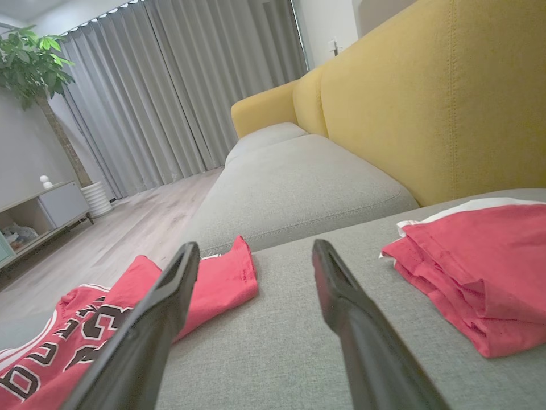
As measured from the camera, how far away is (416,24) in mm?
540

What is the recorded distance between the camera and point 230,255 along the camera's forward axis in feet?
1.252

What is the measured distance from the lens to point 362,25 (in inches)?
61.16

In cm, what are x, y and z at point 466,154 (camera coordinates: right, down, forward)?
(33.3, -8.7, 51.1)

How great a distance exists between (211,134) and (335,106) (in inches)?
102.77

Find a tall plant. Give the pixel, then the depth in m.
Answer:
(24, 63), 2.482 m

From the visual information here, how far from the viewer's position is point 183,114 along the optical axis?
11.452ft

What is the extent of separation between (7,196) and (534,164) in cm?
328.4

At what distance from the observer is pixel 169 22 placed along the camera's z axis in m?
3.186

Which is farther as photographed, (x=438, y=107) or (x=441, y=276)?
(x=438, y=107)

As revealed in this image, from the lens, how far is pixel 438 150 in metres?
0.539

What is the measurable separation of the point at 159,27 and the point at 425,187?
362.9cm

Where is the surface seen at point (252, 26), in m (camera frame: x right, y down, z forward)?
(-0.236, -1.976, 3.237)

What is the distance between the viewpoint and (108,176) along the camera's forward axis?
144.62 inches

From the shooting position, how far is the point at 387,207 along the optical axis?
22.91 inches

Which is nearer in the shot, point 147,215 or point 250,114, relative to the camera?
point 147,215

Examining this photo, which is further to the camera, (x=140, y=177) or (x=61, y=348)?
(x=140, y=177)

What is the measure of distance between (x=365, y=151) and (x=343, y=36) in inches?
50.89

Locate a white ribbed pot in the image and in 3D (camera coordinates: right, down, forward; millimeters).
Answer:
(97, 197), at (-1953, -83, 2989)
